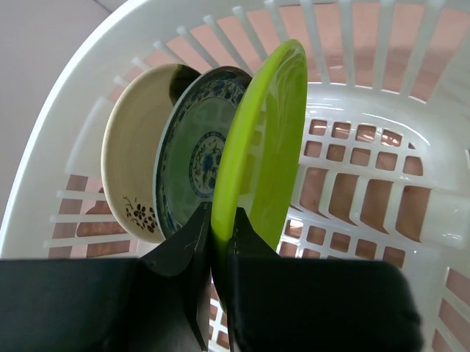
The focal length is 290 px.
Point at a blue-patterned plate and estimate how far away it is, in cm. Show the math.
Position in the image: (192, 157)
Edges: (164, 234), (219, 68)
Size in the image = sqrt((219 - 164)^2 + (234 - 68)^2) = 175 px
Real size ≈ 11.6 cm
Depth = focal length * real size / size in the image = 290 * 11.6 / 175 = 19.2 cm
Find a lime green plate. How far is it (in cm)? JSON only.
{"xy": [264, 132], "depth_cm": 17.9}
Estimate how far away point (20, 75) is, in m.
0.346
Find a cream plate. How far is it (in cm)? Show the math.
Position in the image: (131, 157)
Edges: (125, 230), (158, 66)
Size in the image = sqrt((158 - 125)^2 + (230 - 66)^2) = 167 px
Real size ≈ 12.4 cm
Depth = focal length * real size / size in the image = 290 * 12.4 / 167 = 21.5 cm
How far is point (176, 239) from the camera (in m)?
0.096
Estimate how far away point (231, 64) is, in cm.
24.4
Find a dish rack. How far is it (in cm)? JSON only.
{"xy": [67, 110], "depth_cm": 21.9}
